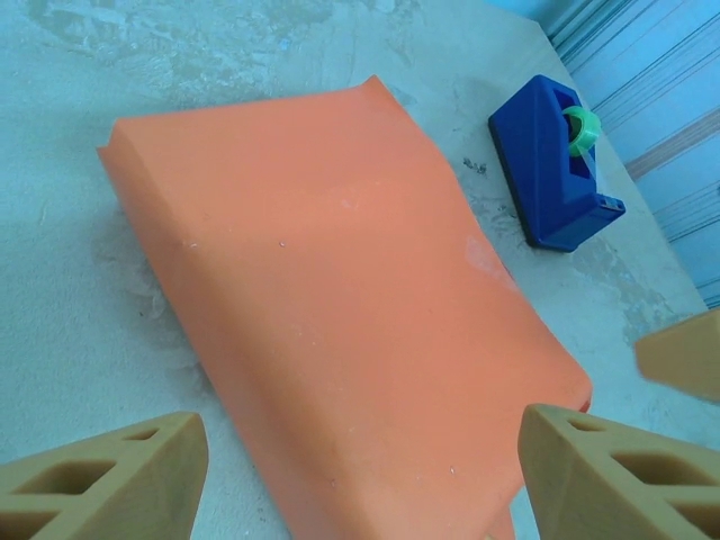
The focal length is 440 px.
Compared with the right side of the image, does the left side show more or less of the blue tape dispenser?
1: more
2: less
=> 2
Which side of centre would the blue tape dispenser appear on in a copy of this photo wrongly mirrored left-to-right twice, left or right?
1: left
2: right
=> 2
